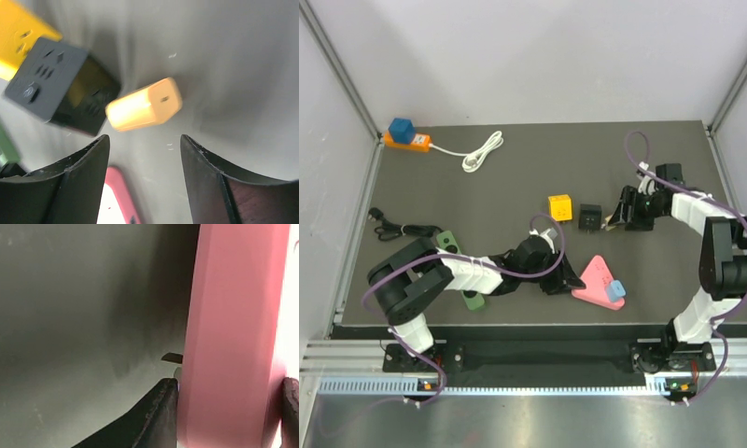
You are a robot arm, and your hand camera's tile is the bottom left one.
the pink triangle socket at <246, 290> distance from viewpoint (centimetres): 12.7
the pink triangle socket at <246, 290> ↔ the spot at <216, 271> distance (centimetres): 1.1
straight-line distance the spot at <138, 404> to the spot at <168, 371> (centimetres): 6.4
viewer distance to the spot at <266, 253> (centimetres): 12.4
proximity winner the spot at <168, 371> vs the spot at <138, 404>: spot at <138, 404>
